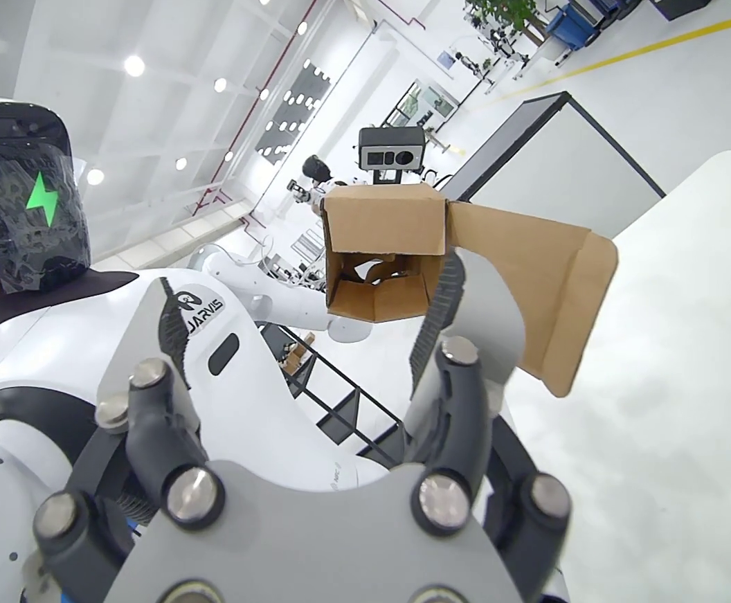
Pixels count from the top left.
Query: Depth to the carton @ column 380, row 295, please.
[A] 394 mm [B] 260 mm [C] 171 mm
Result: [B]
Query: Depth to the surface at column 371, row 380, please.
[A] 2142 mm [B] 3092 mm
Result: [B]
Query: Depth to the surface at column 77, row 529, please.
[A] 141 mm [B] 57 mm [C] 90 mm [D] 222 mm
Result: [B]
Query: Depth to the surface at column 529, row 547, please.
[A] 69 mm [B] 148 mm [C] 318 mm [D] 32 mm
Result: [A]
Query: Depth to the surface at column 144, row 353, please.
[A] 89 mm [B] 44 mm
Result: [A]
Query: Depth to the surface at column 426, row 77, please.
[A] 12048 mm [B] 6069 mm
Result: [B]
